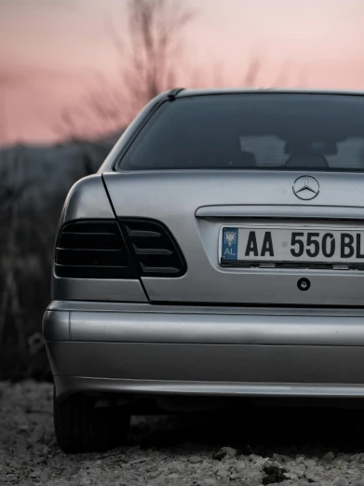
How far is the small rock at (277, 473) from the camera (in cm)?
342.2
